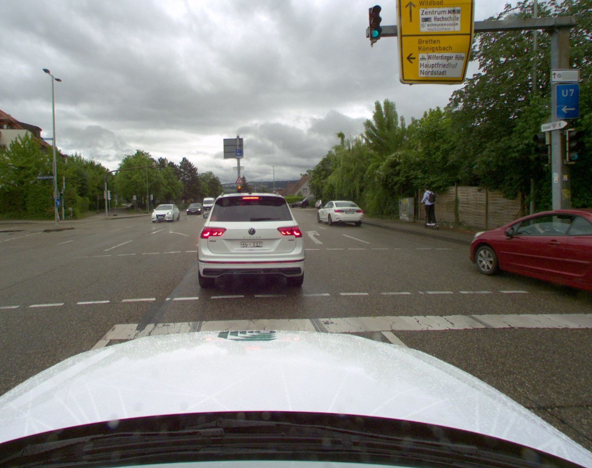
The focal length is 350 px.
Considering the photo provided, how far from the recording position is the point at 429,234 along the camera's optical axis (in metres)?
15.9

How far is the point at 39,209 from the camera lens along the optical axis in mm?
30789

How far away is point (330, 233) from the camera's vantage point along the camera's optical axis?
15.9m

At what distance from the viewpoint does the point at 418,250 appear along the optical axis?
11293 mm

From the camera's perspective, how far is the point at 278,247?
5584 millimetres

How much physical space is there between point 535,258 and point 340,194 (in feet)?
114

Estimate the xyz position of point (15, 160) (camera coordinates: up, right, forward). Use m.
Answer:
(7.60, -29.90, 32.85)

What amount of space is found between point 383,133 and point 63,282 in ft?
70.2

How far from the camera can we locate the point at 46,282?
6592 mm

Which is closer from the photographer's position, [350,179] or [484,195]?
[484,195]

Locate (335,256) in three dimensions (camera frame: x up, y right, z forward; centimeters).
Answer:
(-54, 96, 971)

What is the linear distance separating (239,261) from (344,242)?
7.60 metres

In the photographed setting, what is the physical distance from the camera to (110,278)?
6.78 metres

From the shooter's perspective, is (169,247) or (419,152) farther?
(419,152)

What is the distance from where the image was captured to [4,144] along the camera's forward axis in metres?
34.9

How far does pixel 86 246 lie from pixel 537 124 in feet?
50.8

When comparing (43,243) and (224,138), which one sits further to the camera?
(224,138)

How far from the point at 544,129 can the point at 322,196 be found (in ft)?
126

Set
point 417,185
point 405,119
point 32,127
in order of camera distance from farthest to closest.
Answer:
point 32,127 → point 405,119 → point 417,185

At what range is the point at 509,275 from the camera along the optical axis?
24.3 ft

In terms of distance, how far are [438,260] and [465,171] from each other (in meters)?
8.00

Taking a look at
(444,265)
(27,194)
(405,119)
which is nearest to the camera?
(444,265)

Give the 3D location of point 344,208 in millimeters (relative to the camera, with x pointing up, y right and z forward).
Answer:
(1434, 2473, 19771)
